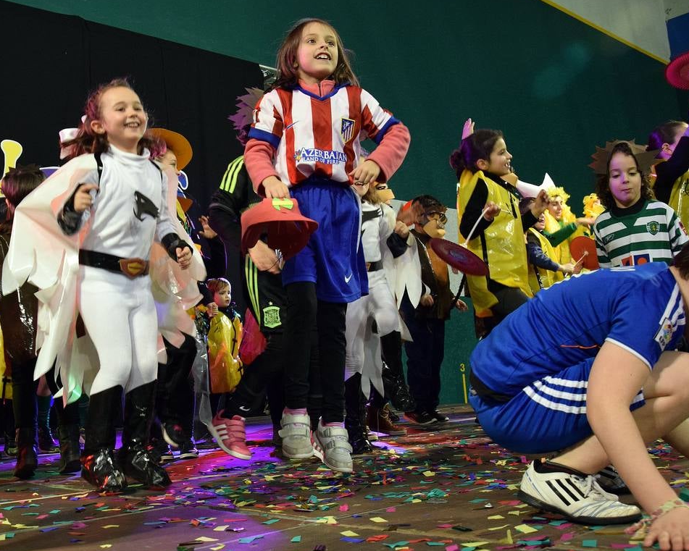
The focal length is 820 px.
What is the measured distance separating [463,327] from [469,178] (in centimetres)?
498

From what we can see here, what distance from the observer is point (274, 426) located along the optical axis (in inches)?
153

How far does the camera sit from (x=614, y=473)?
6.53 ft

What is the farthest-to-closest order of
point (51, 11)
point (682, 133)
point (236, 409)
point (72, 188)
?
point (51, 11) → point (682, 133) → point (236, 409) → point (72, 188)

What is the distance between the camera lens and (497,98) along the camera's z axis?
10.4 metres

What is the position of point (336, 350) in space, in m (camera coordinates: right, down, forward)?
(-0.03, 0.28, 3.11)

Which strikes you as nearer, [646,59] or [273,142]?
[273,142]

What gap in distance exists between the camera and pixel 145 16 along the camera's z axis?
7022 mm

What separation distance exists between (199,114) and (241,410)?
4258 millimetres

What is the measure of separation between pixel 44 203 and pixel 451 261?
7.32 feet

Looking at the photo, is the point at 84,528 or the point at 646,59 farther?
the point at 646,59

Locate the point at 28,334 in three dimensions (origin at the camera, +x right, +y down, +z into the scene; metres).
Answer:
(-1.39, 0.26, 3.64)

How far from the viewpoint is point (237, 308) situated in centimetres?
714

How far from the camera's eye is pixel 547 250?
21.0ft

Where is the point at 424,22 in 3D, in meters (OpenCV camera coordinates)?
(0.94, -2.97, 9.55)

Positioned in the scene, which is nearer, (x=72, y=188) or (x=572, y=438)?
(x=572, y=438)

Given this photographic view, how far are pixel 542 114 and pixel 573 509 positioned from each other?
33.0 feet

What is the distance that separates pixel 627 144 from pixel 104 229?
2.57 m

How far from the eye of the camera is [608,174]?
3.98m

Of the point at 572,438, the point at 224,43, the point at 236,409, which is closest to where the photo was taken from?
the point at 572,438

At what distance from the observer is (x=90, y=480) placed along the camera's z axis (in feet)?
8.65

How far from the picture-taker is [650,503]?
1412 mm

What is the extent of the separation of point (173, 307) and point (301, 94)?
97 cm
